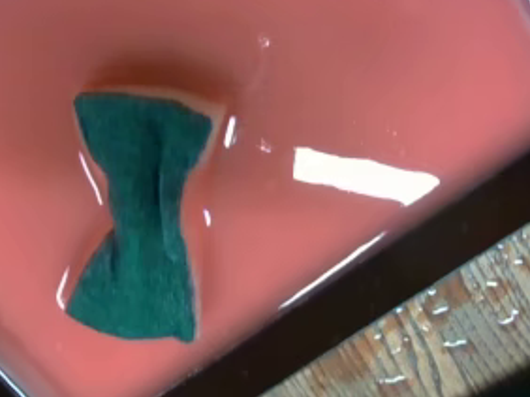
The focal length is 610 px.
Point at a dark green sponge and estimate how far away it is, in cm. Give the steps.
Location: (147, 132)
Opposite edges: (130, 338), (144, 97)
Apparent size = sqrt((144 - 130)**2 + (338 - 97)**2) = 241 px
Actual size ~ 8.8 cm
Depth = focal length * actual size / apparent size = 610 * 8.8 / 241 = 22.3 cm
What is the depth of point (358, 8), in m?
0.22
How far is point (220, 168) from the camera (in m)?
0.23
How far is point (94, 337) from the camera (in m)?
0.25
